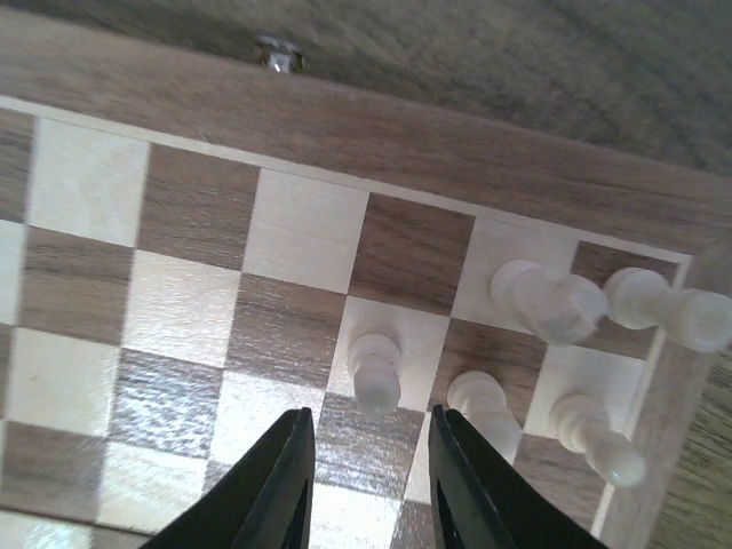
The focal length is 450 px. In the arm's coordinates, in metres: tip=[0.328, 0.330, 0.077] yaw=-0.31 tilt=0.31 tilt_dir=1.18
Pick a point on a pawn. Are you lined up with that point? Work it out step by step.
Pawn: pixel (578, 418)
Spot straight below the gripper: (370, 415)
Offset right in the image ~ 0.060 m
Offset up in the image ~ -0.010 m
Image right, in the arm's axes = (cos(yaw), sin(yaw)) = (cos(-0.31), sin(-0.31)) = (0.952, -0.305)
Image up, in the arm's axes = (-sin(yaw), cos(yaw)) = (0.305, 0.952)
Move = offset right * image right + offset up * image up = 0.060 * (0.952, -0.305) + (-0.010) * (0.305, 0.952) = (0.054, -0.028) m
Goal = tip + move = (0.328, 0.330) + (0.054, -0.028) = (0.382, 0.302) m
Length of the move = sqrt(0.054**2 + (-0.028)**2) = 0.061 m
Lined up (within 0.02 m)? 0.061 >= 0.02, so no
